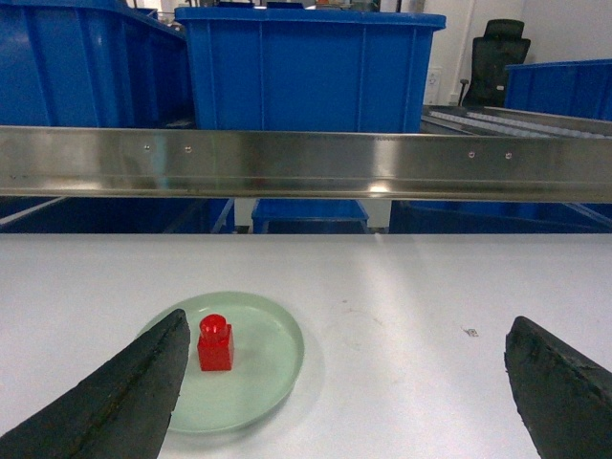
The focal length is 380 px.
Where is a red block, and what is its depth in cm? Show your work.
Pixel: (215, 343)
Edges: (215, 314), (215, 370)
Size in the image = 370 - 314 = 56 px
Actual size ≈ 5.9 cm
Depth = focal length * actual size / size in the image = 380 * 5.9 / 56 = 40.0 cm
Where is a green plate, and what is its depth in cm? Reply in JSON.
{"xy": [217, 401], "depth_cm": 36.6}
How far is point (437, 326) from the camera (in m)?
0.469
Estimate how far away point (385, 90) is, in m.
0.523
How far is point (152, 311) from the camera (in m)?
0.473
